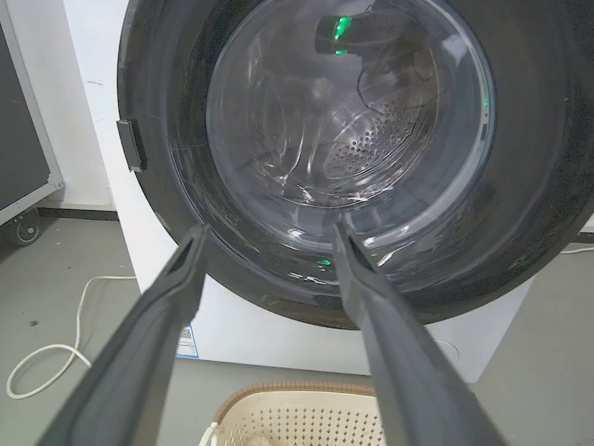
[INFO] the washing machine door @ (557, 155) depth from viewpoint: 304 mm.
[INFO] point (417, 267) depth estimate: 400 mm.
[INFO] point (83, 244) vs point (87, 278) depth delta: 146 mm.
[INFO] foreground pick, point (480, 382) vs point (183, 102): Point (183, 102).
